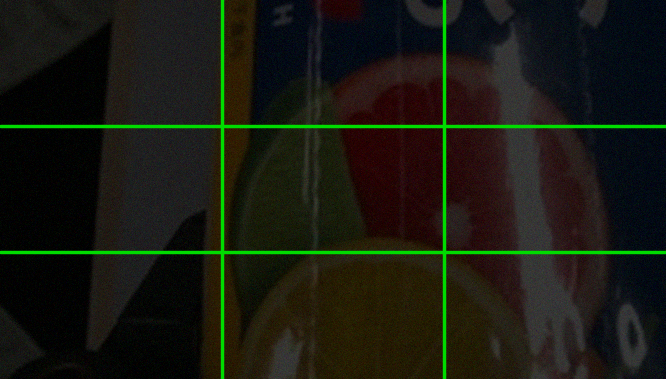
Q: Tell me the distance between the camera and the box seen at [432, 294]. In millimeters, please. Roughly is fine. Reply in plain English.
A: Approximately 67 mm.
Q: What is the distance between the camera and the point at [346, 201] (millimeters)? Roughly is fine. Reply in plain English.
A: 70 mm, roughly.
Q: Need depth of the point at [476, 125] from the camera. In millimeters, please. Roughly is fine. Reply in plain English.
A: The depth is 72 mm.
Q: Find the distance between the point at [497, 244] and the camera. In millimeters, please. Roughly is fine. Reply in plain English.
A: I'd say 69 mm.
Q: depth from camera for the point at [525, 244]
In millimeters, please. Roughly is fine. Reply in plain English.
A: 69 mm, roughly.
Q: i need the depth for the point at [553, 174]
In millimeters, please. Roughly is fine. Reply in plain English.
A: 71 mm or so.
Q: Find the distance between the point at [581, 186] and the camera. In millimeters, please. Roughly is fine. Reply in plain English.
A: Somewhere near 71 mm.
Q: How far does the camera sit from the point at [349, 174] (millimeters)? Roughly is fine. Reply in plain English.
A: Looks like 71 mm.
